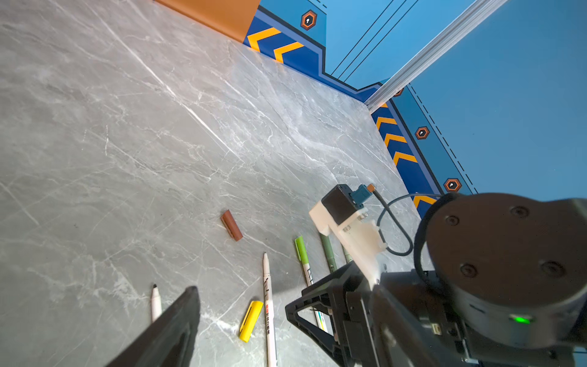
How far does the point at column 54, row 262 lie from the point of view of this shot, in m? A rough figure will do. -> 0.18
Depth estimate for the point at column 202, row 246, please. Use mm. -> 260
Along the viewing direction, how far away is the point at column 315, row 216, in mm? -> 212
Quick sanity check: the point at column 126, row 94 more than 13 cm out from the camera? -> yes
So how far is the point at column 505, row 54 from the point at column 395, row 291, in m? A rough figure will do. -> 0.80
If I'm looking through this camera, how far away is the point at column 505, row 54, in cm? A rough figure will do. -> 59
